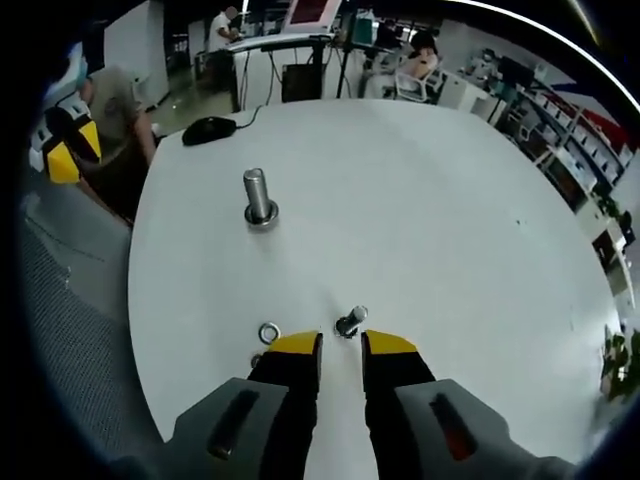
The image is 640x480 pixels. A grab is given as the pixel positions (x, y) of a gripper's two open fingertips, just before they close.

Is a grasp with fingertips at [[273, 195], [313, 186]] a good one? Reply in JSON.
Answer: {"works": false, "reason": "finger_hits_object"}

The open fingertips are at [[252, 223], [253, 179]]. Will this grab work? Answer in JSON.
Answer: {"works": true}

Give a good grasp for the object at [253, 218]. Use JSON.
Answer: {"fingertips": [[238, 205], [279, 194]]}

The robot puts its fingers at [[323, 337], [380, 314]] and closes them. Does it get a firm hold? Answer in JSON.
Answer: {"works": true}

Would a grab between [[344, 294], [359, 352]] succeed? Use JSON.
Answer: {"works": true}

